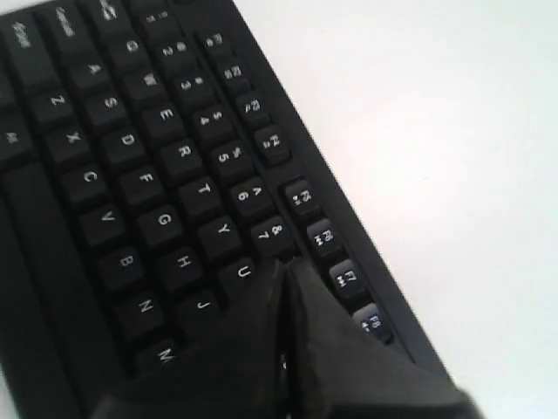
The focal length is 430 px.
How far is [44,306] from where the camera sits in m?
0.156

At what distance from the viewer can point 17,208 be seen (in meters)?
0.166

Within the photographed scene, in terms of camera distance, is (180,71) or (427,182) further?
(427,182)

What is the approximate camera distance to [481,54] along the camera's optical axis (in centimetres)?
26.0

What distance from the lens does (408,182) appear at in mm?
220

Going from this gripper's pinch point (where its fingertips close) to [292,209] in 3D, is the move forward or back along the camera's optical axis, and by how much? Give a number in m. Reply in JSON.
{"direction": "forward", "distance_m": 0.057}

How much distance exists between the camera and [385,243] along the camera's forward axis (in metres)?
0.206

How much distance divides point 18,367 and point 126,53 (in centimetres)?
13.1

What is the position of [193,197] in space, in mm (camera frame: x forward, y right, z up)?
(174, -34, -2)

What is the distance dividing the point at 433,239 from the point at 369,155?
0.052 meters

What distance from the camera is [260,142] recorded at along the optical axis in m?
0.186

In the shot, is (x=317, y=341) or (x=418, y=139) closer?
(x=317, y=341)

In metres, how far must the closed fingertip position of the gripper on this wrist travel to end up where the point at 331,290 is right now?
0.053

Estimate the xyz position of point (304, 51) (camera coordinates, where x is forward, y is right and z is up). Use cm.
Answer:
(23.8, 1.5, 7.8)

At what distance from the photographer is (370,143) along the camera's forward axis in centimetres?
22.5

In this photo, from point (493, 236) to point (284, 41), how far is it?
0.149m

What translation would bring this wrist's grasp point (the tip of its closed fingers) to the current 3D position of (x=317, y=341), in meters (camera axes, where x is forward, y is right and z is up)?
(-0.047, 0.005, 0.008)

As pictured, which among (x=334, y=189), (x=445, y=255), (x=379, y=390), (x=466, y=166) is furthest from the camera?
(x=466, y=166)

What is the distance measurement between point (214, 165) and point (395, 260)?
9.6 centimetres

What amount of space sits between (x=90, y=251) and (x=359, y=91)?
0.156 m

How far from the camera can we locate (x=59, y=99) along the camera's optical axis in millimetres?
181

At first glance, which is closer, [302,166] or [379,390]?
[379,390]

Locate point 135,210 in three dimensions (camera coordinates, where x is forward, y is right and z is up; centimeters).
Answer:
(17.0, -5.6, -0.7)

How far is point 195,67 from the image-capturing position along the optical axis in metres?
0.196

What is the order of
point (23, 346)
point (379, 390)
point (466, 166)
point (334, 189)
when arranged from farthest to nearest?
point (466, 166), point (334, 189), point (23, 346), point (379, 390)

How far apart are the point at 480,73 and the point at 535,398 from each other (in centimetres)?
17.3

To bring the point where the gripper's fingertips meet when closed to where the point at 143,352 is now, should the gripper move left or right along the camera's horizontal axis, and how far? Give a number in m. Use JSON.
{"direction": "left", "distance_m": 0.049}
